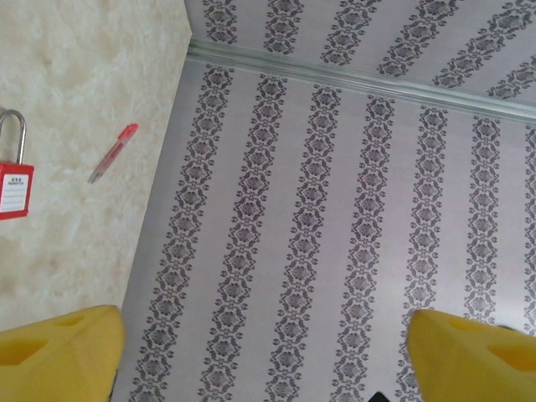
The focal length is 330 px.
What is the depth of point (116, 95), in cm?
44.9
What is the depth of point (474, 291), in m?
0.728
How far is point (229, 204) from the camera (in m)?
0.737
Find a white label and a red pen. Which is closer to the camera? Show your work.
White label: pixel (15, 183), depth: about 26.3 cm
Red pen: pixel (127, 134), depth: about 49.6 cm
Comparison: 26.3 < 49.6
Answer: white label
